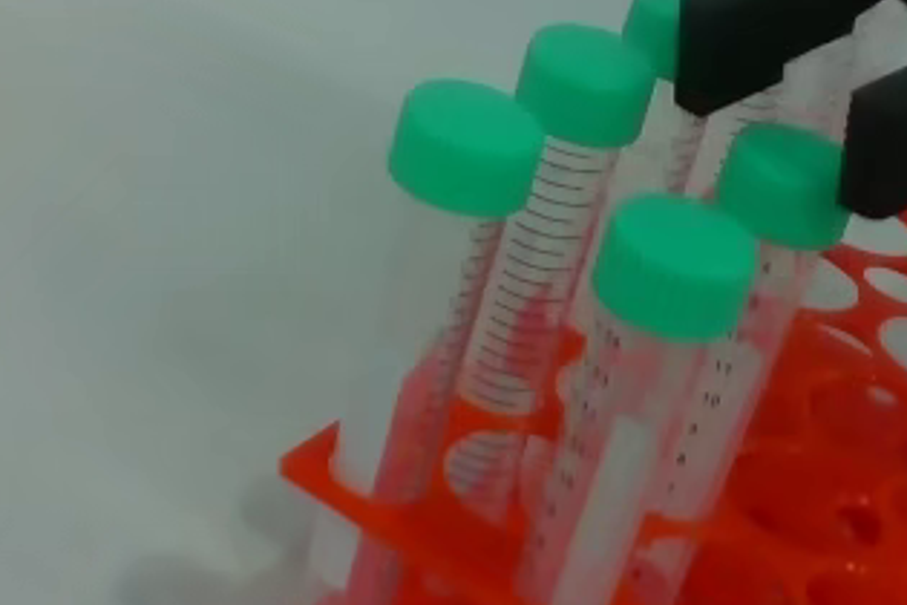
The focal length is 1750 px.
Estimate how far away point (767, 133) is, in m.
0.264
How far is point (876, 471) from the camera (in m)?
0.325
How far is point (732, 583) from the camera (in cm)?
29.0
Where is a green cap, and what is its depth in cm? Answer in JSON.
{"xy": [675, 269], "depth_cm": 23.1}
